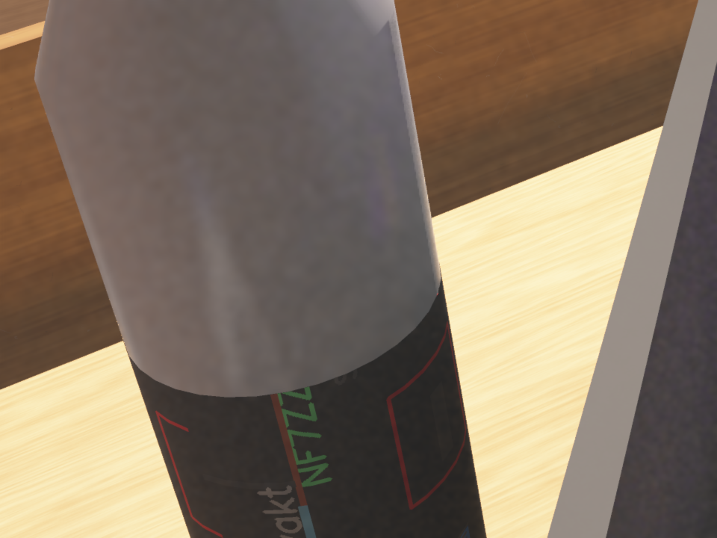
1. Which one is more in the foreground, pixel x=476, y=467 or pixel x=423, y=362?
pixel x=423, y=362
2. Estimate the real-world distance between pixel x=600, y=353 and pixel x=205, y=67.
105mm
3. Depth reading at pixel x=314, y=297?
304mm
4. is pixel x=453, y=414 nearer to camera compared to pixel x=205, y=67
nope
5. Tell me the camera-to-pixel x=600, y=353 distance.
283mm
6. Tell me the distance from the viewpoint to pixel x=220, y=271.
297mm
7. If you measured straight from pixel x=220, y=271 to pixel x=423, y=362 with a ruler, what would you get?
66mm
